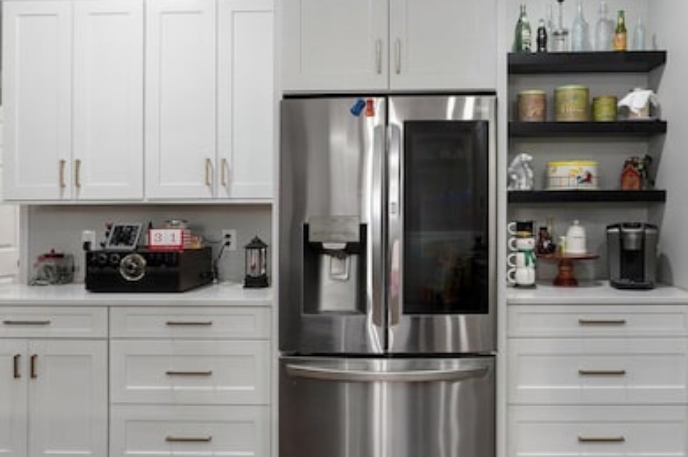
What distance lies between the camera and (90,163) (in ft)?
12.1

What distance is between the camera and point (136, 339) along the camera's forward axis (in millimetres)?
3272

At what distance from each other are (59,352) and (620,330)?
2516 millimetres

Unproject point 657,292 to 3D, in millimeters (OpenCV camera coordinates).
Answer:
(1473, 300, 3163)

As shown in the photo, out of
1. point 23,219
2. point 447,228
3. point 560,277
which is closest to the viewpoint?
point 447,228

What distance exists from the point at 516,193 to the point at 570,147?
468 millimetres

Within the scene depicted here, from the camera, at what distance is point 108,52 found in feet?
12.0

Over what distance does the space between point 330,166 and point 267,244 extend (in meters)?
1.06

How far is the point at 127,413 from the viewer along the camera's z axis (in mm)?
3271

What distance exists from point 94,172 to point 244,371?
1311 millimetres

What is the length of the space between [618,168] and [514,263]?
2.81 feet

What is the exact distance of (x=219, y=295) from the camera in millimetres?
3343

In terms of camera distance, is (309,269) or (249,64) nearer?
(309,269)

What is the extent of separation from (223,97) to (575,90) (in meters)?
1.79

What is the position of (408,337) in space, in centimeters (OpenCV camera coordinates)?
(26, 44, 281)

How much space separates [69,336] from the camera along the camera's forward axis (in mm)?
3323

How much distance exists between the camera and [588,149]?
12.1ft

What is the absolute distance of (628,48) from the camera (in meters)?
3.57

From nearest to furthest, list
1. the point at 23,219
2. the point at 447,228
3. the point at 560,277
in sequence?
the point at 447,228 < the point at 560,277 < the point at 23,219

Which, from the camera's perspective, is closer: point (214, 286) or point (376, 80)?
point (376, 80)

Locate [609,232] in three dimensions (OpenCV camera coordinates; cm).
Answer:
(135, 2, 344)

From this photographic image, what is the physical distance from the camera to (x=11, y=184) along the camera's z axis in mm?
3727

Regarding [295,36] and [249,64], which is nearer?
[295,36]
